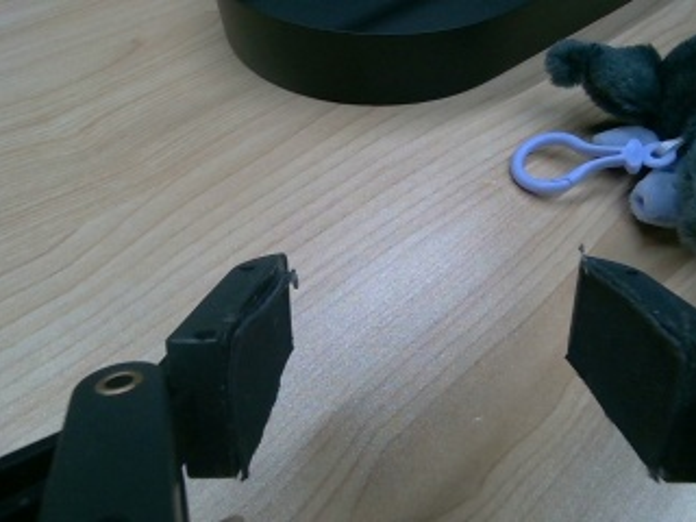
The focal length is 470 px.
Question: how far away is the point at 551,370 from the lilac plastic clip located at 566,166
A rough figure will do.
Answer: Best guess: 8cm.

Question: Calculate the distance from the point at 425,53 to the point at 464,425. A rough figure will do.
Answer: I get 14cm.

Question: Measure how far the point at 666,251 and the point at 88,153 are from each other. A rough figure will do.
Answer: Approximately 21cm.

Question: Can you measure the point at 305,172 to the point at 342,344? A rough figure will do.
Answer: roughly 7cm

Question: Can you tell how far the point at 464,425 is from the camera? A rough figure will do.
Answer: The camera is 12cm from the point at 464,425.

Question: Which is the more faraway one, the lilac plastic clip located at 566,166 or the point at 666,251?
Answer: The lilac plastic clip located at 566,166 is the farther one.

